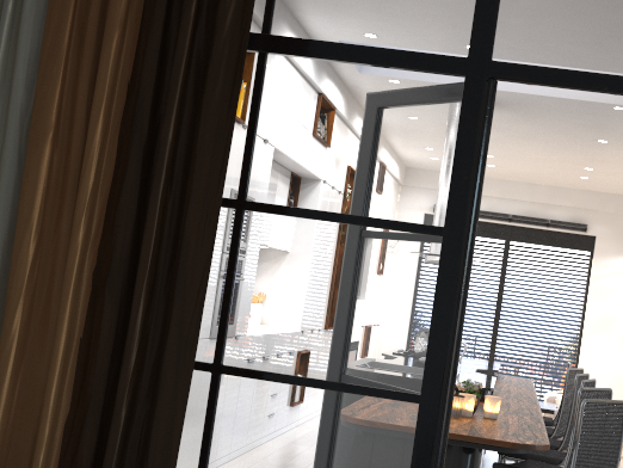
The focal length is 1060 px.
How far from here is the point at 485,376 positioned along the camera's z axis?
26.3 feet

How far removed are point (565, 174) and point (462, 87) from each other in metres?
11.2

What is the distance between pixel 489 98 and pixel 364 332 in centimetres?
81

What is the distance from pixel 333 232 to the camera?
3.27m

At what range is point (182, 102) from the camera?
9.99 ft

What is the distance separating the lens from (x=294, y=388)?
10.7 feet

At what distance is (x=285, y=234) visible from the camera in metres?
3.30

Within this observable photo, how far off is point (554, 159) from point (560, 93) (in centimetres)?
370

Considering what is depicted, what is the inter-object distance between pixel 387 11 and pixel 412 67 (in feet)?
0.64

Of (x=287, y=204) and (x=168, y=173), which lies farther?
(x=287, y=204)

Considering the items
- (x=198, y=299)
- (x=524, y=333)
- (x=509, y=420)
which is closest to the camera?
(x=198, y=299)

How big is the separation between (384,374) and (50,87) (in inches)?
50.6

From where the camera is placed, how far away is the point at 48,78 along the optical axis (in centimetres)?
314

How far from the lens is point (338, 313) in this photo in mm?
3250

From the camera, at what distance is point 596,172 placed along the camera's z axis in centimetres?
1340

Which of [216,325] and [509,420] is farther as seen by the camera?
[509,420]

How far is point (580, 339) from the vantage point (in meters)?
15.3

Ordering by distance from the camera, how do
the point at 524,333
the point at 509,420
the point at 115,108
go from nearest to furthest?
1. the point at 115,108
2. the point at 509,420
3. the point at 524,333

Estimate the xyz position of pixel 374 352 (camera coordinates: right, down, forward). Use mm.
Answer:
(192, 363, 3220)

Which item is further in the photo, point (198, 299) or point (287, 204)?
point (287, 204)

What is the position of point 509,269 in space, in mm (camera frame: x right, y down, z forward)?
(2966, 527, 15706)

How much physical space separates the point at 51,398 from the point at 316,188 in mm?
990

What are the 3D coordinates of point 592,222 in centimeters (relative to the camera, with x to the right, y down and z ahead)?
(414, -17, 1531)
